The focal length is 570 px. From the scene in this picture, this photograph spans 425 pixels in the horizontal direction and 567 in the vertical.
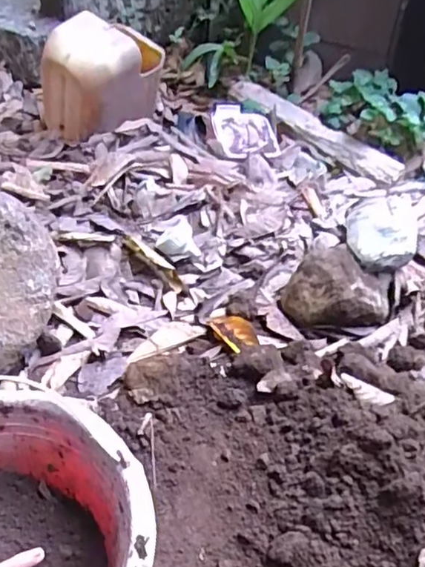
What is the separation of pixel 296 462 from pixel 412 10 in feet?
2.946

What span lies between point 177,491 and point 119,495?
0.535 feet

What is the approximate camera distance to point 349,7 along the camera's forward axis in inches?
48.36

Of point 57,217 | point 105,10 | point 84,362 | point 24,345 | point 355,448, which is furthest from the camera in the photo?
point 105,10

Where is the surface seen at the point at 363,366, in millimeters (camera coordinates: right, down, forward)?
(177, 103, 699)

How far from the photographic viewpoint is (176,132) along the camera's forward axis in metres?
1.080

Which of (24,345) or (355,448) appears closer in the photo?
(355,448)

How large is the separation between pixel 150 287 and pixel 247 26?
704mm

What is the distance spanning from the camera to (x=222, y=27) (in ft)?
4.342

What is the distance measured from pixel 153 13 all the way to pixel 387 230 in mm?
889

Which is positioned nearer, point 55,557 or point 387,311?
point 55,557

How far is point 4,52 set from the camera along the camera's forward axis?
1.211m

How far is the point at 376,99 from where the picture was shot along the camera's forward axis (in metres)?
1.123

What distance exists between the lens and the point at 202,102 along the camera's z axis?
1.235 meters

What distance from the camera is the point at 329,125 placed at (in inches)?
45.08

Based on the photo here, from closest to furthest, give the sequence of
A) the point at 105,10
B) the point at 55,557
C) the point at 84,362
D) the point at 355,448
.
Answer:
the point at 55,557 < the point at 355,448 < the point at 84,362 < the point at 105,10

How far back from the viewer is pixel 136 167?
0.990 meters

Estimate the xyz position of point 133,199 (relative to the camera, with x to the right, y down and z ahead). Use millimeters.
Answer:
(-136, -136, 954)

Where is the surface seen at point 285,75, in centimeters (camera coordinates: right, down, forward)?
(14.4, -42.7, 125.4)

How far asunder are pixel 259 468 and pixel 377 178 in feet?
2.073

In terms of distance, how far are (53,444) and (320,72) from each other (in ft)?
3.505

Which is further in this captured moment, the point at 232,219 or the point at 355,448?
the point at 232,219

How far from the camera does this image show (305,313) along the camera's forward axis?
2.603ft
